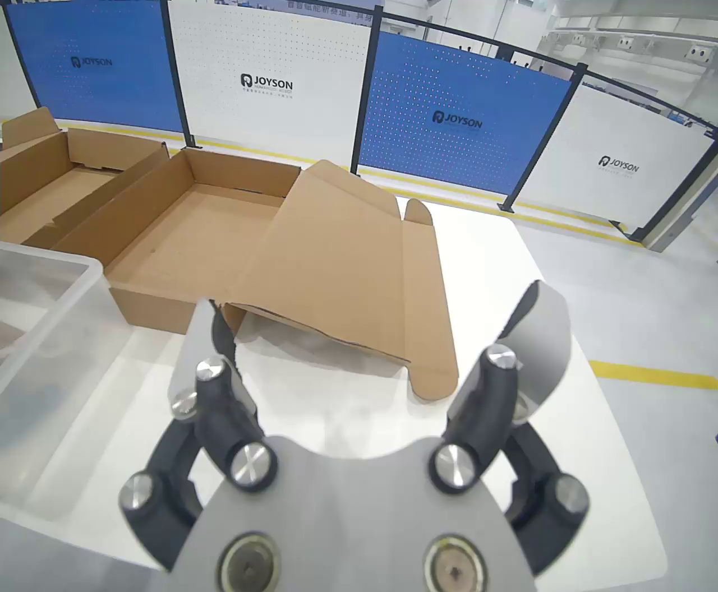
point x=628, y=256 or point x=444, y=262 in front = point x=444, y=262
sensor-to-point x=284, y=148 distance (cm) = 234
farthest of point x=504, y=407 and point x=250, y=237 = point x=250, y=237
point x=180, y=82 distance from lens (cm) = 200
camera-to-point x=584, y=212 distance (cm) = 240
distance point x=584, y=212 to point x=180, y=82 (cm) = 366
